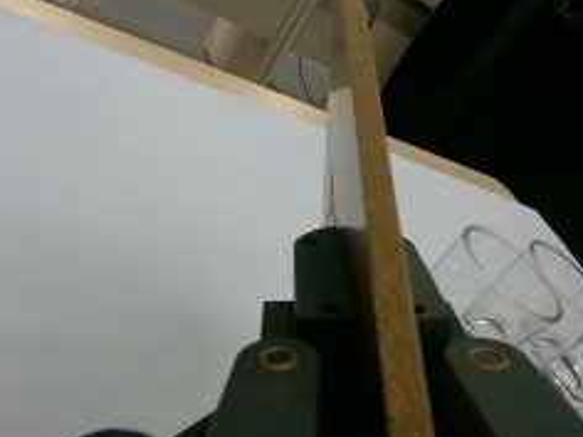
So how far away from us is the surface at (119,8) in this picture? Along the camera's viewing axis, the surface at (119,8) is 221.7 centimeters out.
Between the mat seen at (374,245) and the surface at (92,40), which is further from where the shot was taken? Of the surface at (92,40) and the mat seen at (374,245), the one with the larger depth is the surface at (92,40).
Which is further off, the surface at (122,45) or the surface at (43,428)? Seen from the camera, of the surface at (122,45) and the surface at (43,428) the further one is the surface at (122,45).
